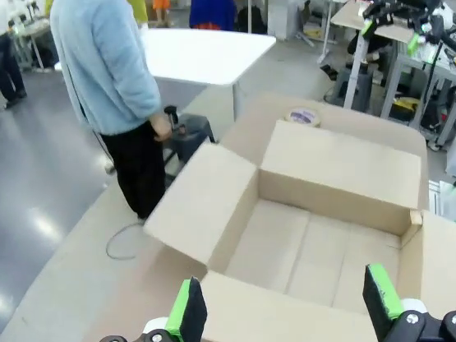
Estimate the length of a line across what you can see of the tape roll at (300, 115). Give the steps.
Actual span ≈ 9.7 cm
Opposite edges: (288, 112), (320, 120)
Apparent span = √((320 - 288)² + (120 - 112)²) = 33 px
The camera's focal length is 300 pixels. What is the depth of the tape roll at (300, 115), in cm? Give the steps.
Depth = focal length · actual span / apparent span = 300 · 9.7 / 33 = 88.2 cm
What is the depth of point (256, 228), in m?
0.637
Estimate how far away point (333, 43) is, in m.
3.767
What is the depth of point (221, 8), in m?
2.801
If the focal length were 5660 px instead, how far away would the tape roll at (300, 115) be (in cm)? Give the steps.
Depth = focal length · actual span / apparent span = 5660 · 9.7 / 33 = 1663.7 cm
